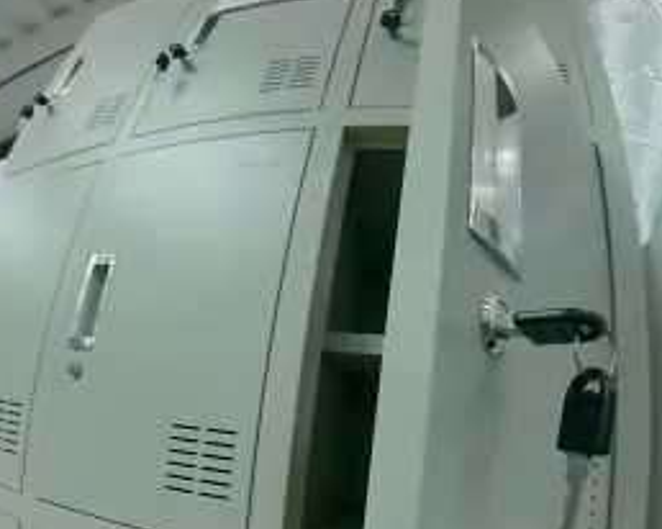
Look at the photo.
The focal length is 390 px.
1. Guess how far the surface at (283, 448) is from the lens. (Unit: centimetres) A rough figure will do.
About 29 cm.
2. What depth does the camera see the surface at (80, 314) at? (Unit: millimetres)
About 412 mm.
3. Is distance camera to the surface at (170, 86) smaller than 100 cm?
Yes.
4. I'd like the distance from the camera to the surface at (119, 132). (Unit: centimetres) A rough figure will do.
About 55 cm.
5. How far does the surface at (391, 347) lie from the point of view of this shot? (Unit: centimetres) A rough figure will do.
About 11 cm.
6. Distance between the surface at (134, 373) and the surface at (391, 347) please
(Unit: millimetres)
About 334 mm.
